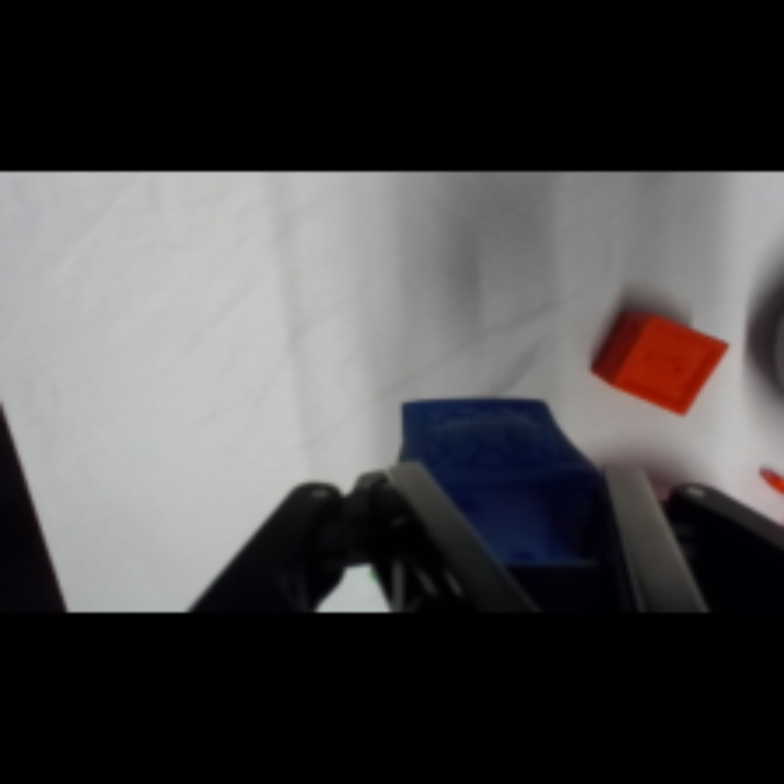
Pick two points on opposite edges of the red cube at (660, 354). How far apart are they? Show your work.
Actual span ≈ 5.3 cm
Opposite edges: (640, 395), (676, 323)
Span in the image = sqrt((676 - 640)^2 + (395 - 323)^2) = 80 px
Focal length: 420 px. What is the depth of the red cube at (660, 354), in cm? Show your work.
Distance from the camera = focal length * actual span / span in the image = 420 * 5.3 / 80 = 27.8 cm
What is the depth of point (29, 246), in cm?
38.8
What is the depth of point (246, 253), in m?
0.36
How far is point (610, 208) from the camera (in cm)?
32.0
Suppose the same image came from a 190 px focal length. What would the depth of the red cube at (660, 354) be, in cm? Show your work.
Distance from the camera = focal length * actual span / span in the image = 190 * 5.3 / 80 = 12.6 cm
